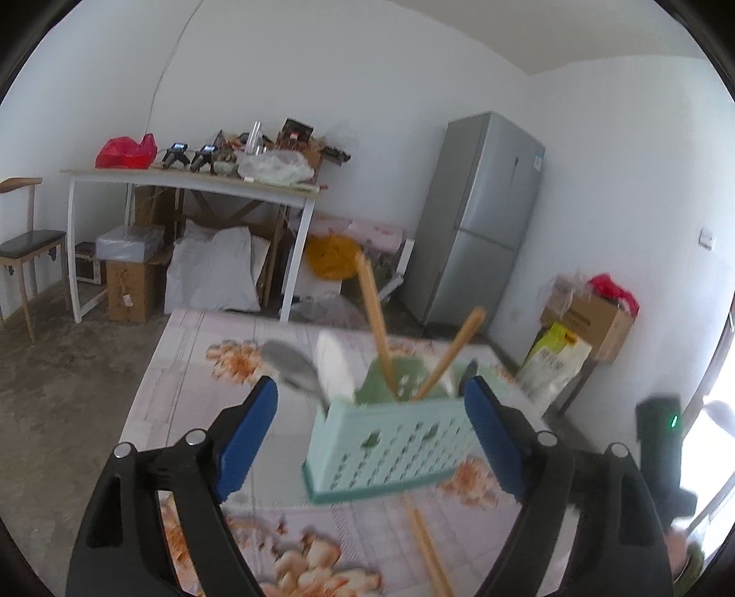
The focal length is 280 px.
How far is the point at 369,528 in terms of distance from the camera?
217mm

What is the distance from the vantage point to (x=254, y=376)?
379 mm

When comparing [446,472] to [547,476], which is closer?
[547,476]

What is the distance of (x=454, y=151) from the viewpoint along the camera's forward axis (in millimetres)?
1815

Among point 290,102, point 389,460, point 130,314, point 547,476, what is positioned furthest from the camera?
point 290,102

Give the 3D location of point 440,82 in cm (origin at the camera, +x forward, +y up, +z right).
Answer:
(176.7, 192.6, 62.0)

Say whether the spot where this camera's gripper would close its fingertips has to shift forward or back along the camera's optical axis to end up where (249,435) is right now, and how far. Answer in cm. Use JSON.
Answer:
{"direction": "back", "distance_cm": 4.8}

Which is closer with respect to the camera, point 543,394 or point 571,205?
point 543,394

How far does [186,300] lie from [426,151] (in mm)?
2034

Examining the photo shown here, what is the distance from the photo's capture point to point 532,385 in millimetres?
1151

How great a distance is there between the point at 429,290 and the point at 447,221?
0.51 meters

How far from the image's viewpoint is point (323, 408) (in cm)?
21.9

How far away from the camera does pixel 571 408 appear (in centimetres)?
128.7

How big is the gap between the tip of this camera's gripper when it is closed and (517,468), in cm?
8.0

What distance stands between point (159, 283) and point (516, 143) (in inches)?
93.20

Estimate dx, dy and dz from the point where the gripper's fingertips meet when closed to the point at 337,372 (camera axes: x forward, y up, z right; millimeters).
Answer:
(57, -8, -20)

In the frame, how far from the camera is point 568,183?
59.00 inches

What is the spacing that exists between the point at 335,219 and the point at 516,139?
4.768 ft

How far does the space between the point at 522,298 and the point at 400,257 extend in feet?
3.23

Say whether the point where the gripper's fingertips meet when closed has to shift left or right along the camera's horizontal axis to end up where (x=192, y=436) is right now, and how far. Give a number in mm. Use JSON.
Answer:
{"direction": "left", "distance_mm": 54}

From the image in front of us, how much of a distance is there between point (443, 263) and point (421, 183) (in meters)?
0.78

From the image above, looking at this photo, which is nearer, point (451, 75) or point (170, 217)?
point (170, 217)

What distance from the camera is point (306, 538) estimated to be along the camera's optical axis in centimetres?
19.0

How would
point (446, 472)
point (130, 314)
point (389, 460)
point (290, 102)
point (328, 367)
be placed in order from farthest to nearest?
point (290, 102)
point (130, 314)
point (446, 472)
point (389, 460)
point (328, 367)

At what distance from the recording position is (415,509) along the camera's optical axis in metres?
0.25

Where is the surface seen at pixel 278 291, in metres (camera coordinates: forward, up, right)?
(1.712, 0.114, -0.562)

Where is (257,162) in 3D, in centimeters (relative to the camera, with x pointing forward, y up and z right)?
(85.5, 52.3, -39.5)
